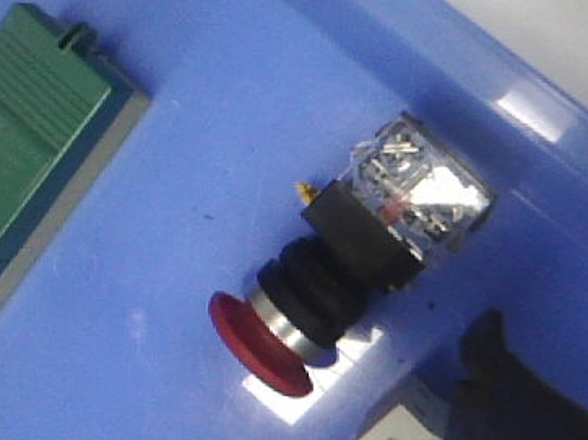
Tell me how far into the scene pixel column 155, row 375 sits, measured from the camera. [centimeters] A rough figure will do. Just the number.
25
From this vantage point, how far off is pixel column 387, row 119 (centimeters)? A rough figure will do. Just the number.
23
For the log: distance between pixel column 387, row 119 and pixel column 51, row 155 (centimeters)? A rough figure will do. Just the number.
10
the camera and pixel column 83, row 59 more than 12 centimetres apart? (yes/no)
yes
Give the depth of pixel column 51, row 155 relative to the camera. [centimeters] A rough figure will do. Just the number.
22
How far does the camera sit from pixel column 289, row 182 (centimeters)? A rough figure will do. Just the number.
24
